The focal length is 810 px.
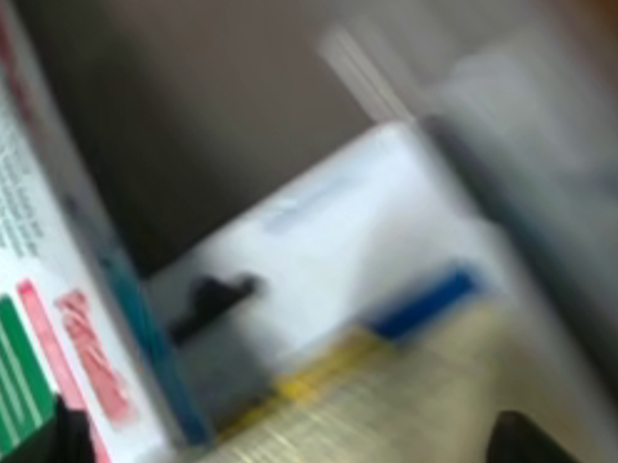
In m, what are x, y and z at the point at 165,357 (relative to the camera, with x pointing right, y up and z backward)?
(-0.025, -0.022, -0.144)

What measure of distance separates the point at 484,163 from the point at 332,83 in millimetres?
37

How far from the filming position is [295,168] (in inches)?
6.94

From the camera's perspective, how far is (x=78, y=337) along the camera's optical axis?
0.427 feet

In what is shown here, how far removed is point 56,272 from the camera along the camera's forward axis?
133mm

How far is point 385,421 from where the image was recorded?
141 millimetres

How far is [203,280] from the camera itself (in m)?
0.147

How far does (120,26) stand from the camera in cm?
18.1

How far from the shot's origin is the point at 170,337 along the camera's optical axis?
5.78 inches

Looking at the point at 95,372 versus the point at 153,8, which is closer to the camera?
the point at 95,372

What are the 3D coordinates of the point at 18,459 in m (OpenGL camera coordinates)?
(-0.029, -0.022, -0.080)

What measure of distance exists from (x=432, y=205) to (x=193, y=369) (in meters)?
0.052

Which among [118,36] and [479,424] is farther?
[118,36]

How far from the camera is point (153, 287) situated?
0.487ft

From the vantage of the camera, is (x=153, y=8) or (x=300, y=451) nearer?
(x=300, y=451)

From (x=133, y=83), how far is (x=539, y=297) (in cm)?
10.0

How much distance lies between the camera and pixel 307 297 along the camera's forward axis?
144 millimetres

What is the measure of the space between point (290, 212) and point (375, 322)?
0.024 metres

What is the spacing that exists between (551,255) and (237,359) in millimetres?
71

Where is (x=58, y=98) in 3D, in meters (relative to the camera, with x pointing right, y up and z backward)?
(-0.057, 0.031, -0.182)

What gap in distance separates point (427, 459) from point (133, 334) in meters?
0.054
